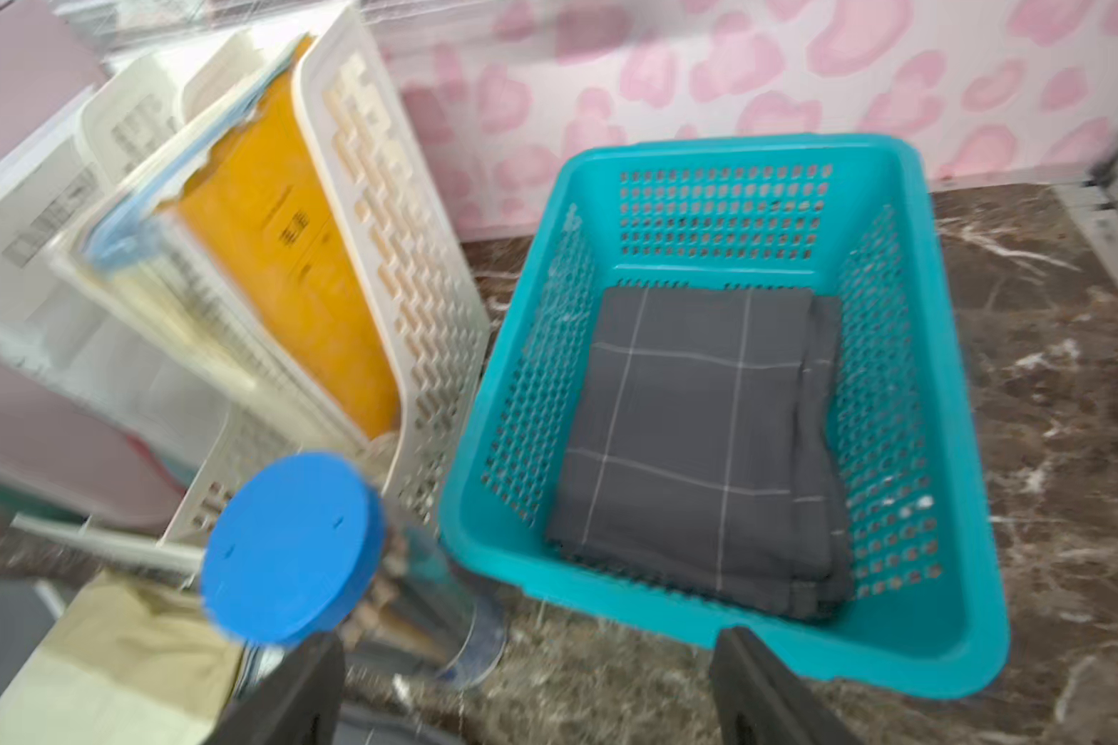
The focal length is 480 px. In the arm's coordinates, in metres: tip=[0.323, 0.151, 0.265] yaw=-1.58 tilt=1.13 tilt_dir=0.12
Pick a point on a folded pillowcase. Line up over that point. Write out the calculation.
Folded pillowcase: at (694, 438)
Going straight down, the gripper lands at: (625, 741)
Error right in the picture: about 0.071 m
Error up in the picture: about 0.161 m
Picture right, in the arm's axes = (cos(yaw), sin(yaw)) = (cos(-1.58), sin(-1.58)) = (-0.009, -1.000)
Picture up, in the arm's axes = (-sin(yaw), cos(yaw)) = (1.000, -0.009)
Move = error right * picture right + error up * picture up = 0.071 * (-0.009, -1.000) + 0.161 * (1.000, -0.009) = (0.160, -0.072) m
Target = tip + move = (0.323, 0.151) + (0.160, -0.072) = (0.483, 0.079) m
Distance to move = sqrt(0.160^2 + (-0.072)^2) = 0.175 m
Already lined up (within 0.02 m)? 0.175 >= 0.02, so no
